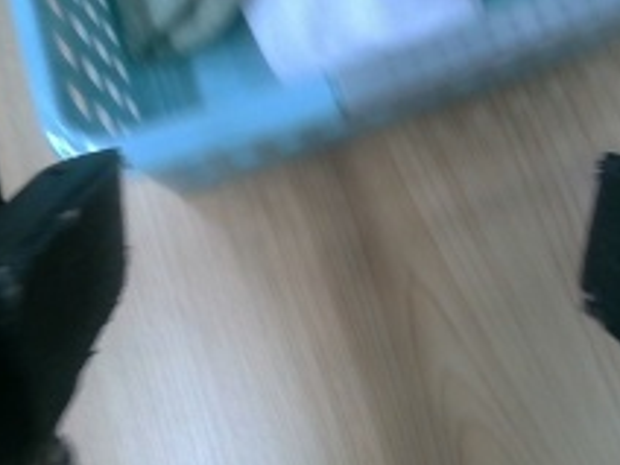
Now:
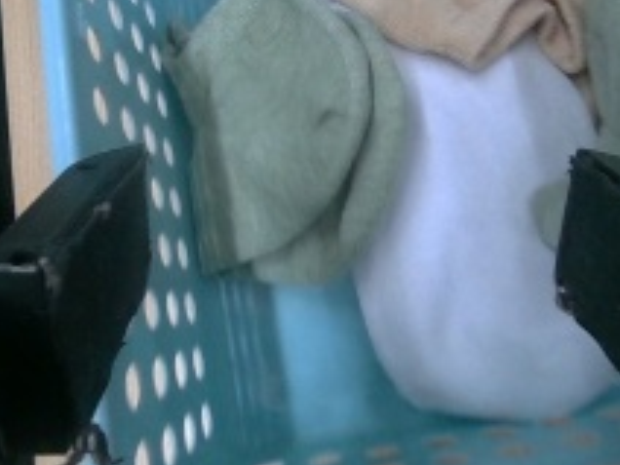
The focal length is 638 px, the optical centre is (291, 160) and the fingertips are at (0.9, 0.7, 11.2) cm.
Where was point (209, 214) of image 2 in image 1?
[128, 5]
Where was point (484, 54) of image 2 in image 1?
out of view
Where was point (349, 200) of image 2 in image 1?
out of view
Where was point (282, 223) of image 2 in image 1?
out of view
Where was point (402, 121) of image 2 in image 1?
out of view
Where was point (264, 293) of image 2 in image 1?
[184, 66]
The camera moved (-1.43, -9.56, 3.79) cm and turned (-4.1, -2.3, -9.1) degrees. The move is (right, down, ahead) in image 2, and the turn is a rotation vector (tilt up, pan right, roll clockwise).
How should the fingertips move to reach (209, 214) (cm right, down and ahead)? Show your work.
Same point in image 1: (128, 5)
Lens distortion: small
Without the rotation = (128, 5) rotated by (4.1, 2.3, 9.1) degrees = (182, -65)
Shift in y = -65 - 214 = -279 px
Pixels from centre = -65 - 160 = -225 px
Depth = (focal length · move down - pixels from centre · move ahead) / shift = (638 · (-9.56) - (-225) · 3.79) / (-279) = (-6099.28 - (-852.75)) / (-279) = -5246.53 / (-279) = 18.8 cm
Right of the camera = (x - centre x) · depth / focal length = (209 - 291) · 18.8 / 638 = -2.4 cm
Down from the camera = (y - centre y) · depth / focal length = (214 - 160) · 18.8 / 638 = 1.6 cm
Offset = (right, down, depth) - fingertips = (-2.4, 1.6, 18.8) - (0.9, 0.7, 11.2) = (-3.3, 0.9, 7.6) cm
Between the fingers? no
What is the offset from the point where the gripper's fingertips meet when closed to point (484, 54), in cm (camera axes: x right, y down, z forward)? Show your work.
Same point in image 1: out of view, so can't triangulate
Estimated depth ≈ 17.8 cm
Right of the camera = (x - centre x) · depth / focal length = (484 - 291) · 17.8 / 638 = 5.4 cm
Down from the camera = (y - centre y) · depth / focal length = (54 - 160) · 17.8 / 638 = -3.0 cm
Offset = (right, down, depth) - fingertips = (5.4, -3.0, 17.8) - (0.9, 0.7, 11.2) = (4.5, -3.7, 6.6) cm
Between the fingers? no
